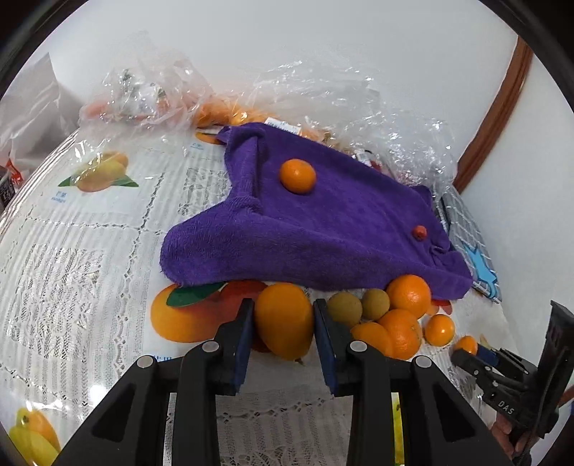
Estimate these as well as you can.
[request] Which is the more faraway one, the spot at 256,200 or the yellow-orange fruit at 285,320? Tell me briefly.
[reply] I'd go with the spot at 256,200.
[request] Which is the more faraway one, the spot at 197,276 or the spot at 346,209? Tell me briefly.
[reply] I'd go with the spot at 346,209.
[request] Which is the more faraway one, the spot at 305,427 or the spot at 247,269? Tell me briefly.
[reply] I'd go with the spot at 247,269.
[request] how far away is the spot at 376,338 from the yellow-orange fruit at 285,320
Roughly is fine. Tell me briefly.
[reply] 6 centimetres or so.
